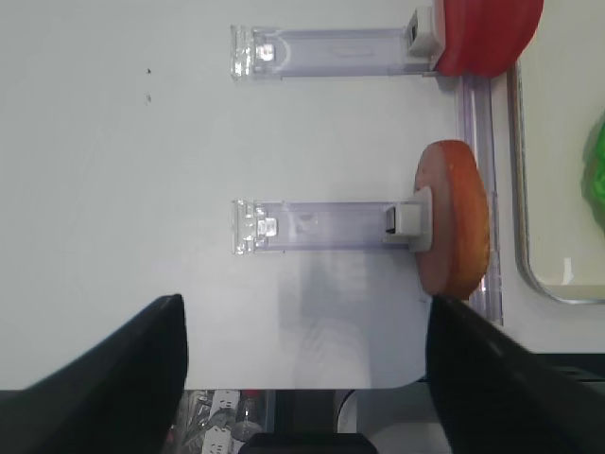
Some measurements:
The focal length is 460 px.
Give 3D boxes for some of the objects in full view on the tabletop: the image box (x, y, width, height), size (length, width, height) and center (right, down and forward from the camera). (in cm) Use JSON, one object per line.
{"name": "clear plastic rail", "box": [233, 188, 199, 66], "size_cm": [12.7, 3.6, 4.9], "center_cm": [1.5, -0.2, 30.9]}

